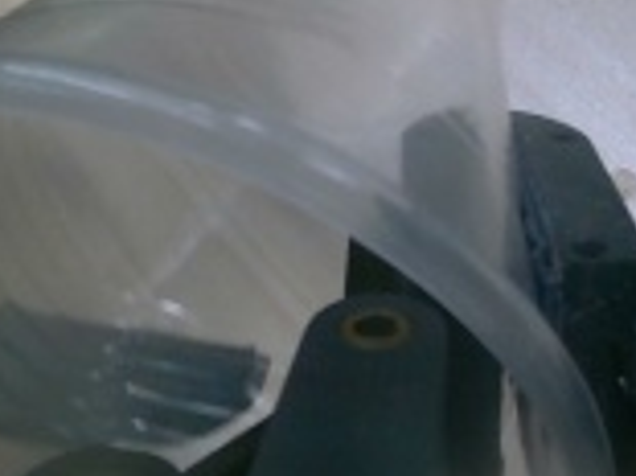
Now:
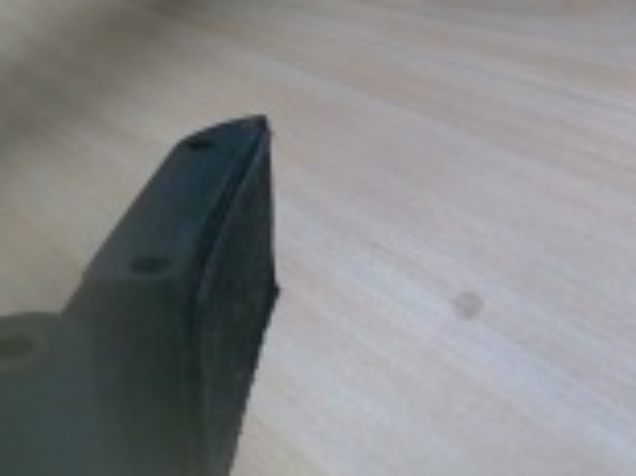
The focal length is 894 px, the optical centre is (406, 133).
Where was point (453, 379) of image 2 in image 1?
hidden
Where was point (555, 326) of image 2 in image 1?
out of view
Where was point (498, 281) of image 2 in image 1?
out of view
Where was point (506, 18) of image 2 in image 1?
out of view
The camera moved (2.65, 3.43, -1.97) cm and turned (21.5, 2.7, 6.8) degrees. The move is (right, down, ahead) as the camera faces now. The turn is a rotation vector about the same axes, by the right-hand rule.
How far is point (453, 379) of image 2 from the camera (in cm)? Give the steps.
In image 1: hidden, so can't triangulate
Depth by eye ≈ 17.1 cm
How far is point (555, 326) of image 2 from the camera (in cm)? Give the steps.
In image 1: out of view, so can't triangulate
Depth by eye ≈ 17.1 cm
